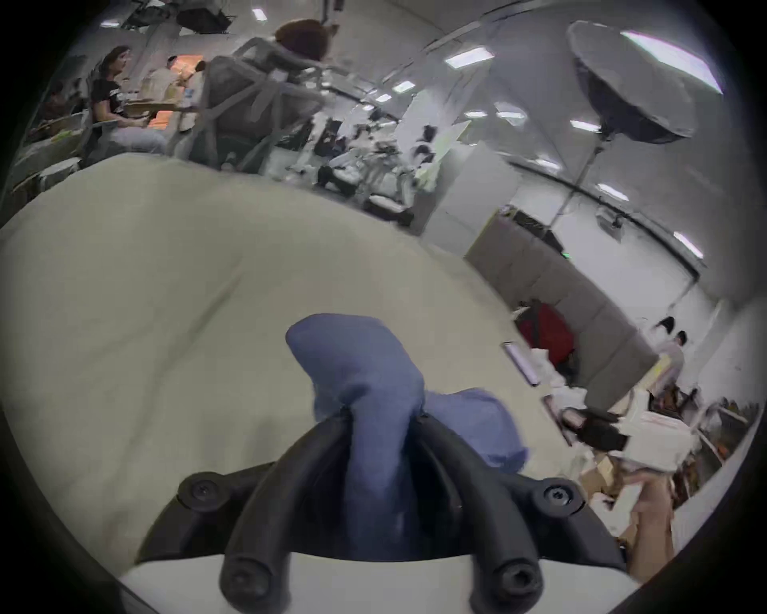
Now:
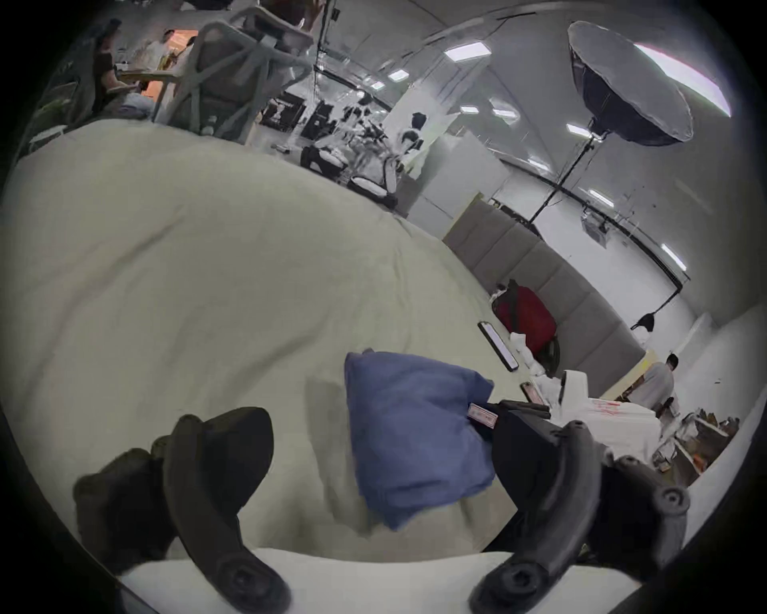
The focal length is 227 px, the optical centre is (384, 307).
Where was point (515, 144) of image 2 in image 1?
[524, 146]
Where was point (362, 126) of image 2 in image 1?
[373, 141]
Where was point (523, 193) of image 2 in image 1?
[536, 197]
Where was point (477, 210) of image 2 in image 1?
[497, 227]
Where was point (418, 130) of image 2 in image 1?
[430, 143]
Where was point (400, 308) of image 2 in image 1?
[434, 341]
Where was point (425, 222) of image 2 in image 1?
[445, 238]
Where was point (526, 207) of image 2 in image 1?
[540, 210]
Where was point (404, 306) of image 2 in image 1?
[438, 339]
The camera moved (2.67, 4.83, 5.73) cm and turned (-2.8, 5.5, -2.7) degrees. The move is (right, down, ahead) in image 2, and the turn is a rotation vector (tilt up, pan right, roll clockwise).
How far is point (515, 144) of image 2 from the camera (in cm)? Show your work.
In image 1: (524, 146)
Lens distortion: too large to triangulate
Depth ≈ 626.9 cm
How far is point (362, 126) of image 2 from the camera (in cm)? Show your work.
In image 1: (373, 141)
Lens distortion: too large to triangulate
Depth ≈ 265.3 cm
